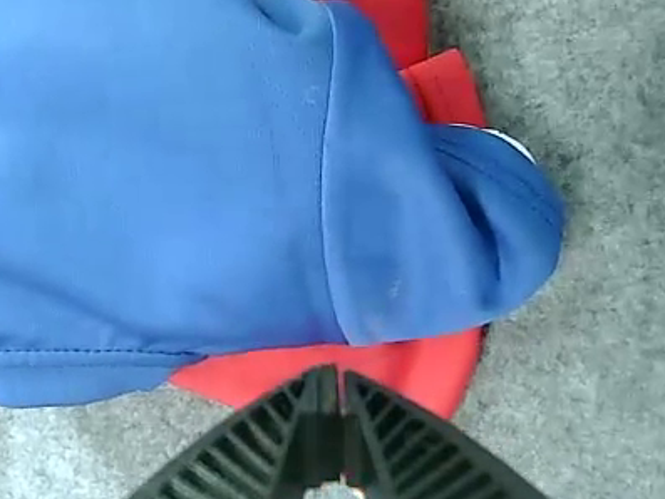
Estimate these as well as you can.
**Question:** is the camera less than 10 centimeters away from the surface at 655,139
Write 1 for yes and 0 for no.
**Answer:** 0

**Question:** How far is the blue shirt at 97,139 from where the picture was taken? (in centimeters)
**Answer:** 21.1 centimeters.

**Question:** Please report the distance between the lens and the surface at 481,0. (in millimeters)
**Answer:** 261 millimeters.

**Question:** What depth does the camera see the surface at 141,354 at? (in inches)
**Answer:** 9.7 inches.

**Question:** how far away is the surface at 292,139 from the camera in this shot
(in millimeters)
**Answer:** 200 millimeters.

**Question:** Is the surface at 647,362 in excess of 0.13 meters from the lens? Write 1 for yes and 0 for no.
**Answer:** 1

